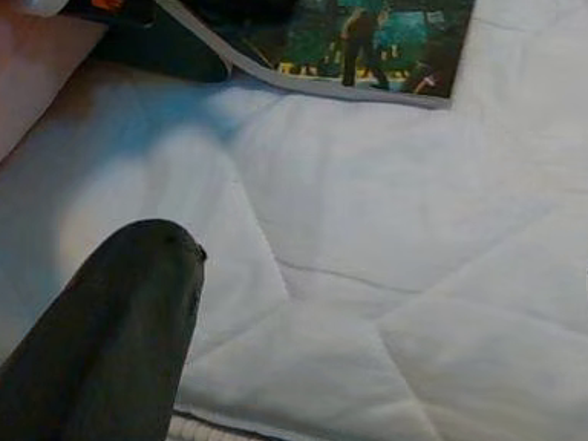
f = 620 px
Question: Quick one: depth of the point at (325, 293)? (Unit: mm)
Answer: 258 millimetres

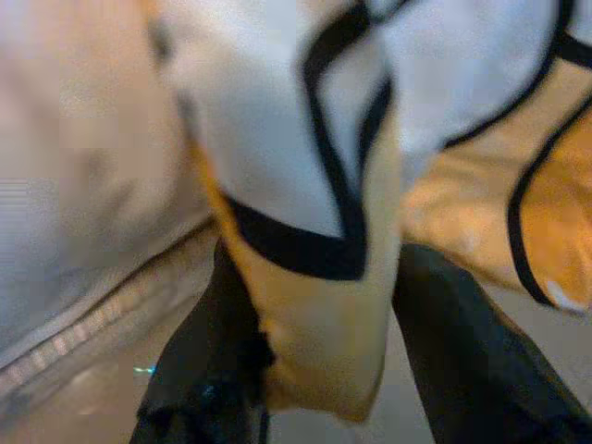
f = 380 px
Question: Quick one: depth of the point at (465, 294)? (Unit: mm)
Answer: 70 millimetres

